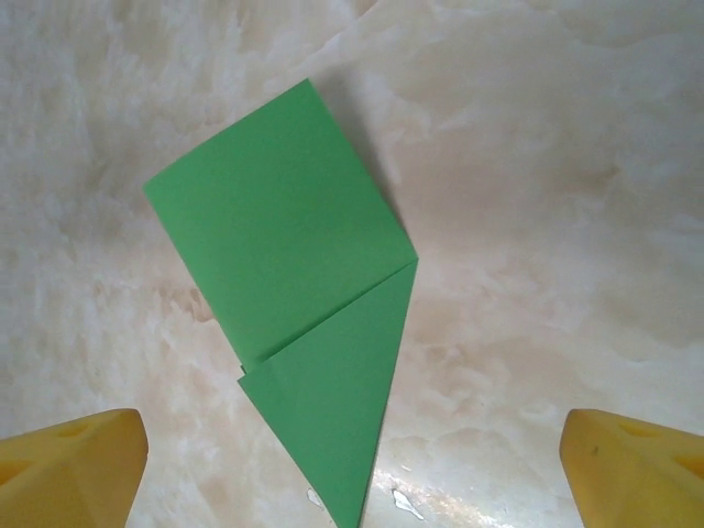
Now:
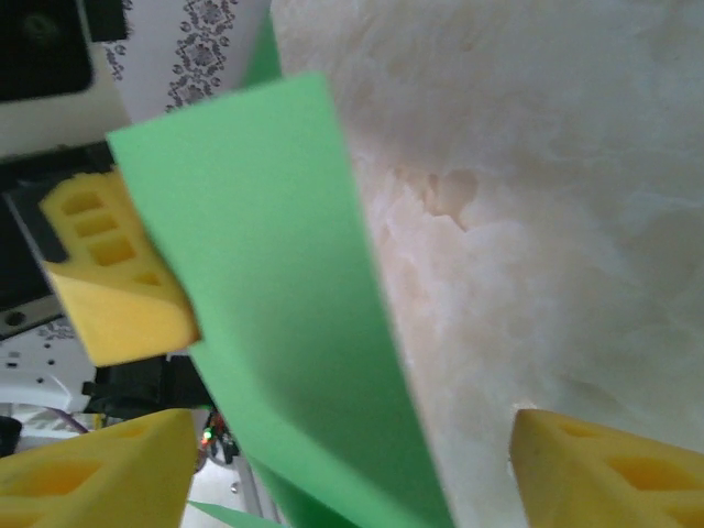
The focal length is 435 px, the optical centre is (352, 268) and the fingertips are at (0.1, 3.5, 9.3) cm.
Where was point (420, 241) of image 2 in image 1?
[197, 345]
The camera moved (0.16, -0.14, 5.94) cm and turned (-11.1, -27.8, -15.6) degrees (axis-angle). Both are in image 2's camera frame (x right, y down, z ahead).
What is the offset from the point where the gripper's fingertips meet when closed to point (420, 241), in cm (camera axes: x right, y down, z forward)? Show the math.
In image 1: (197, 345)
Lens distortion: small, but there's too little parallax to triangulate reliably
Estimated depth ~ 23.6 cm
Right of the camera = (x - centre x) * depth / focal length = (420 - 352) * 23.6 / 435 = 3.7 cm
Down from the camera = (y - centre y) * depth / focal length = (241 - 268) * 23.6 / 435 = -1.5 cm
Offset = (right, down, depth) - fingertips = (3.7, -1.5, 23.6) - (0.1, 3.5, 9.3) = (3.6, -5.0, 14.3) cm
If I closed now, would that point be between the fingertips? no
